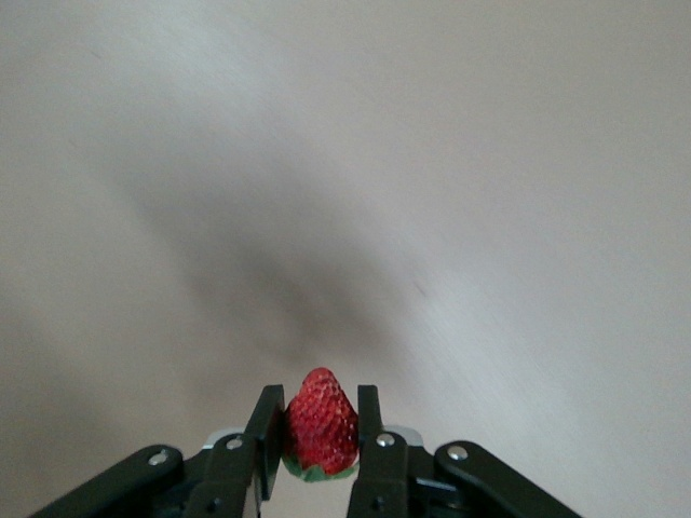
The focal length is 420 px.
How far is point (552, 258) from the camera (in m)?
0.227
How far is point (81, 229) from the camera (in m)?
0.245
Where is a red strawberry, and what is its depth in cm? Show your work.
Location: (320, 414)
Edge pixels: (320, 467), (323, 368)
Span in pixels = sqrt((323 - 320)^2 + (467 - 368)^2) = 99 px
True span: about 3.4 cm
Depth = focal length * true span / span in pixels = 420 * 3.4 / 99 = 14.4 cm
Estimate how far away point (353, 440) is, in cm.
14.3
